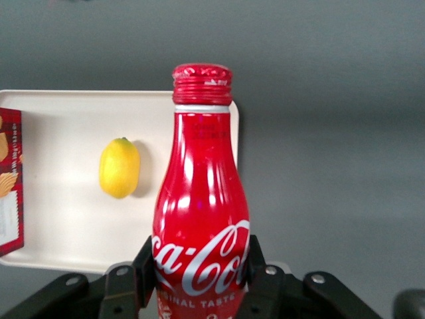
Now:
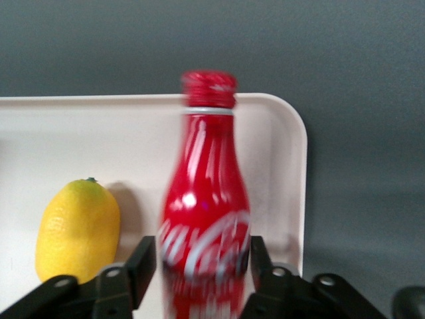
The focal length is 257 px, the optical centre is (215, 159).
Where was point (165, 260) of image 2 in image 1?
moved
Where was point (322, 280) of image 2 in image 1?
on the gripper
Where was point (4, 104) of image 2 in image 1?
[58, 91]
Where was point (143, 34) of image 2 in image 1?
[150, 49]
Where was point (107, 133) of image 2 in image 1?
[129, 111]
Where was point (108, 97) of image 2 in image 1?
[130, 88]
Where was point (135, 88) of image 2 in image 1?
[146, 83]
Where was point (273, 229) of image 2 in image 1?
hidden
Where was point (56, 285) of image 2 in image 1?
on the gripper
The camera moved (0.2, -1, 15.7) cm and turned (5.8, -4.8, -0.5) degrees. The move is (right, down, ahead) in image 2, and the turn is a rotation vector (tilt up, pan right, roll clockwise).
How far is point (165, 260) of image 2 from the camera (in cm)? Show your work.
Same point in image 1: it moved, so can't triangulate
Depth by eye ≈ 11.6 cm
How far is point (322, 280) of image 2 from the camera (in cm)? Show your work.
Same point in image 1: it moves with the camera, so can't triangulate
Depth by eye ≈ 9.7 cm
